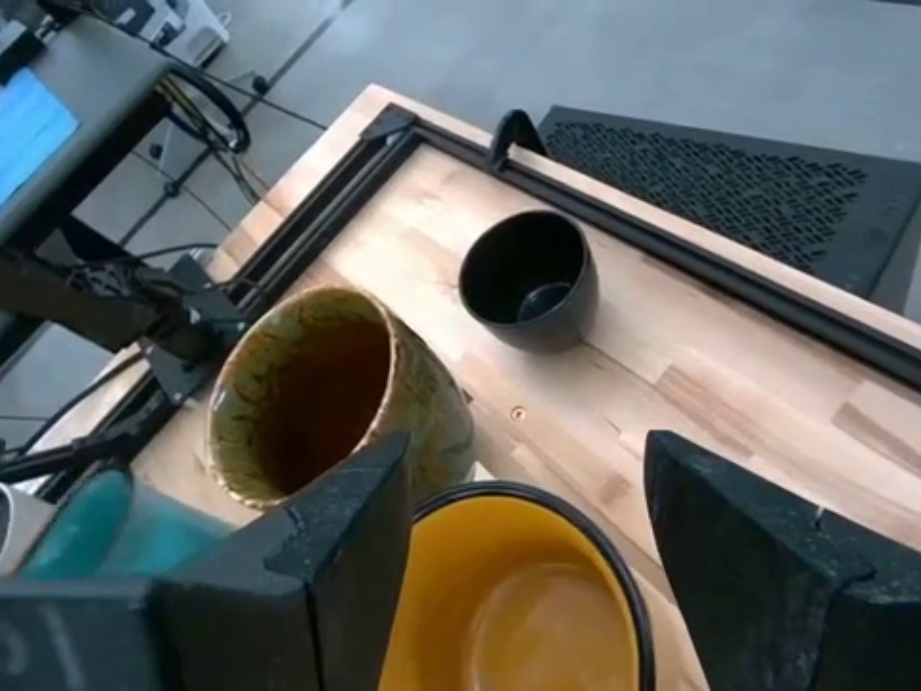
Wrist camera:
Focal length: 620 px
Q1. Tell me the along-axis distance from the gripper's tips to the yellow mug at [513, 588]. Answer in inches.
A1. 4.8

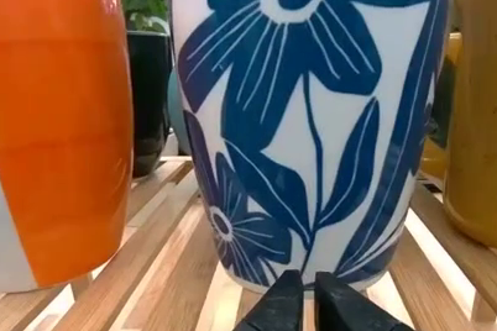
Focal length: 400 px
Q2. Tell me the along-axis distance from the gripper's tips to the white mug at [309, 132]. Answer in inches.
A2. 0.7

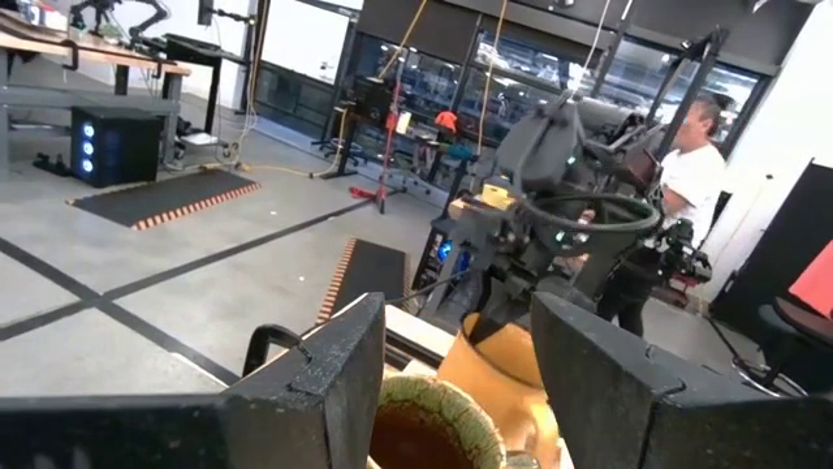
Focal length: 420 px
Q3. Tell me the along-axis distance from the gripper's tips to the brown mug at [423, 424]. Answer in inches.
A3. 5.9

